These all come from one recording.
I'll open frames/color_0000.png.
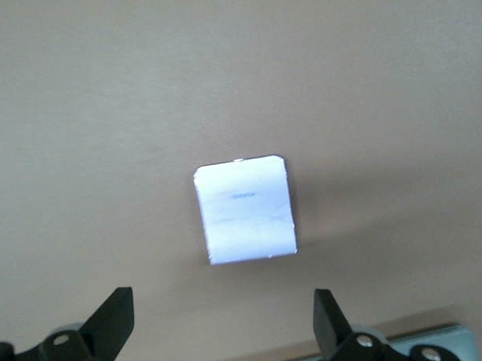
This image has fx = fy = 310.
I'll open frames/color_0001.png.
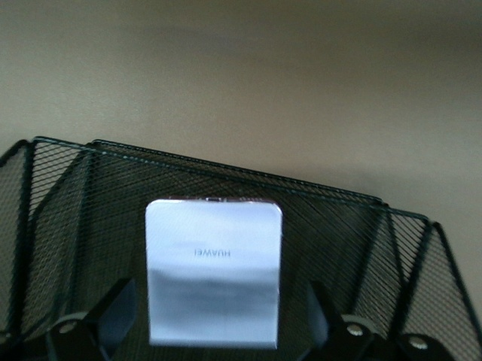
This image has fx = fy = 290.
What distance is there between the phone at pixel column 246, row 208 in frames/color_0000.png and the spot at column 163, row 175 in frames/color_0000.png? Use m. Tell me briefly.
Somewhere around 0.079 metres.
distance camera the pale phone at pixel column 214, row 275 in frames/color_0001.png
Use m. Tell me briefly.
Approximately 0.161 metres.
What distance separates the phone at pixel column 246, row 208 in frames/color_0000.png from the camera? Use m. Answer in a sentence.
It's roughly 0.270 metres from the lens.
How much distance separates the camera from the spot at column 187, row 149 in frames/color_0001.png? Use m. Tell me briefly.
Looks like 0.234 metres.
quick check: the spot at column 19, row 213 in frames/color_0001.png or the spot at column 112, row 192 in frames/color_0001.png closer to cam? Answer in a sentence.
I'd say the spot at column 19, row 213 in frames/color_0001.png.
